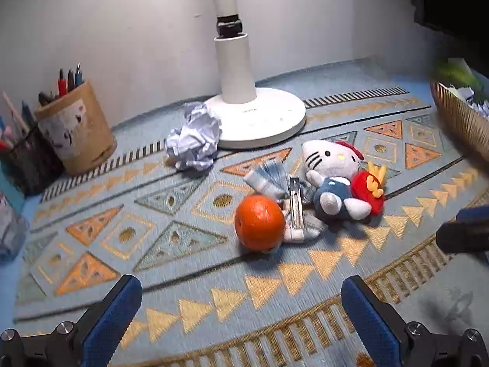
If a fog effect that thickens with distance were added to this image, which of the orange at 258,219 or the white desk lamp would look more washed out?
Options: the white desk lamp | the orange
the white desk lamp
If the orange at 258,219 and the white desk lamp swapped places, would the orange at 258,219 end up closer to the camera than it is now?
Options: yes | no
no
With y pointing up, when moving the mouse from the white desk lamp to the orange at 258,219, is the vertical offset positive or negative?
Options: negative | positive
negative
